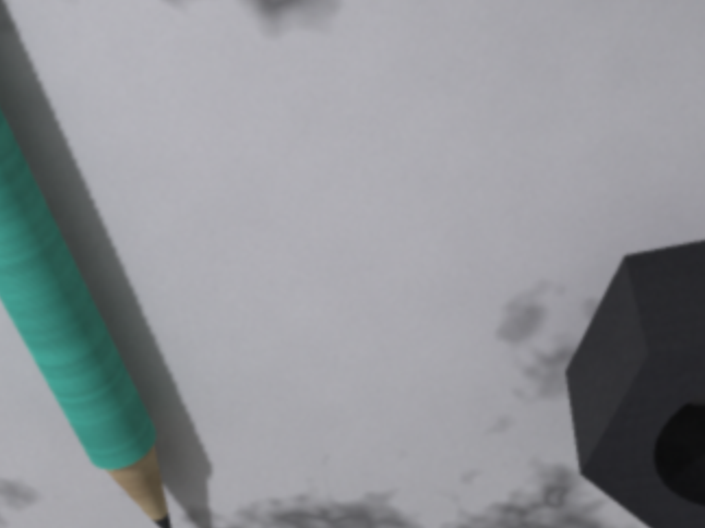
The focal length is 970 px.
the surface at (548, 435) range from camera: 0.15 m
depth to the surface at (132, 249): 0.13 m
depth reading for the surface at (481, 498): 0.16 m
camera range to the surface at (579, 293): 0.13 m
distance from the surface at (132, 249) to the surface at (548, 435): 0.07 m
